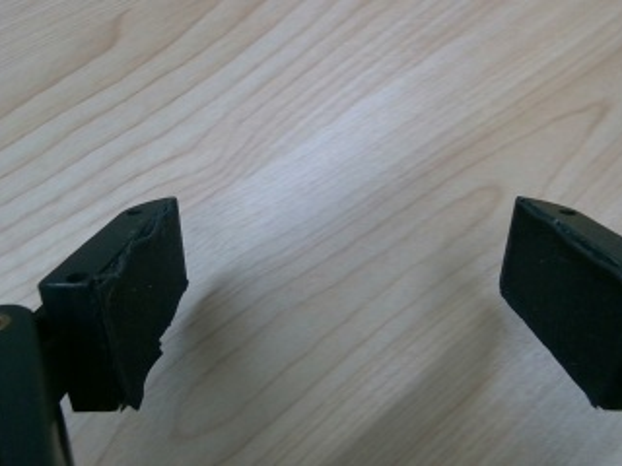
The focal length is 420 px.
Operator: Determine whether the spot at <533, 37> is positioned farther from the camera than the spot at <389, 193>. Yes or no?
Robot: Yes
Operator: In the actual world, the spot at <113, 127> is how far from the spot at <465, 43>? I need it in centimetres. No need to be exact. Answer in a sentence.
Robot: distance from the spot at <113, 127> to the spot at <465, 43> is roughly 12cm
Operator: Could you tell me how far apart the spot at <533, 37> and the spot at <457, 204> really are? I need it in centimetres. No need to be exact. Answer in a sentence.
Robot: In the real scene, the spot at <533, 37> and the spot at <457, 204> are separated by 7cm, point to point.
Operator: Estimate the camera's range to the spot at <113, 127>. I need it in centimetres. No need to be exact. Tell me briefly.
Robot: The depth of the spot at <113, 127> is 13cm.
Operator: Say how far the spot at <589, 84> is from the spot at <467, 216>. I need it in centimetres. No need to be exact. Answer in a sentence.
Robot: The spot at <589, 84> and the spot at <467, 216> sit about 7cm from each other.
